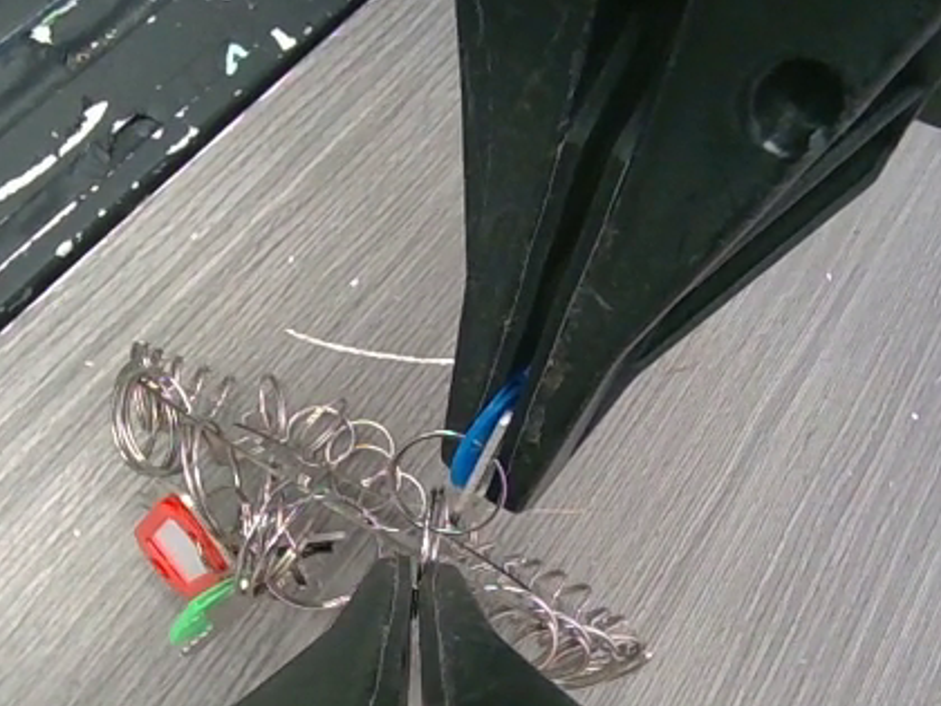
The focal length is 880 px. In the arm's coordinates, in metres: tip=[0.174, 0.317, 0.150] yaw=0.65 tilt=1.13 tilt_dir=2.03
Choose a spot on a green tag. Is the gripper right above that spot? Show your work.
Green tag: pixel (193, 619)
Spot straight below the gripper: (252, 621)
Offset right in the picture ≈ -0.019 m
Offset up in the picture ≈ 0.000 m
Picture right, in the arm's axes = (cos(yaw), sin(yaw)) = (cos(0.65), sin(0.65)) = (0.796, 0.605)
Picture up, in the arm's axes = (-sin(yaw), cos(yaw)) = (-0.605, 0.796)
Move = offset right * picture right + offset up * picture up = -0.019 * (0.796, 0.605) + 0.000 * (-0.605, 0.796) = (-0.015, -0.011) m
New position = tip + move = (0.174, 0.317) + (-0.015, -0.011) = (0.159, 0.306) m
Distance to move = sqrt((-0.015)^2 + (-0.011)^2) = 0.019 m
Lined up (within 0.02 m)? 0.019 < 0.02, so yes
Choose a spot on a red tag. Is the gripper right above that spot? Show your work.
Red tag: pixel (178, 539)
Spot straight below the gripper: (252, 621)
Offset right in the picture ≈ -0.025 m
Offset up in the picture ≈ 0.023 m
Picture right, in the arm's axes = (cos(yaw), sin(yaw)) = (cos(0.65), sin(0.65)) = (0.796, 0.605)
Picture up, in the arm's axes = (-sin(yaw), cos(yaw)) = (-0.605, 0.796)
Move = offset right * picture right + offset up * picture up = -0.025 * (0.796, 0.605) + 0.023 * (-0.605, 0.796) = (-0.034, 0.003) m
New position = tip + move = (0.174, 0.317) + (-0.034, 0.003) = (0.140, 0.320) m
Distance to move = sqrt((-0.034)^2 + 0.003^2) = 0.034 m
Lined up (within 0.02 m)? 0.034 >= 0.02, so no
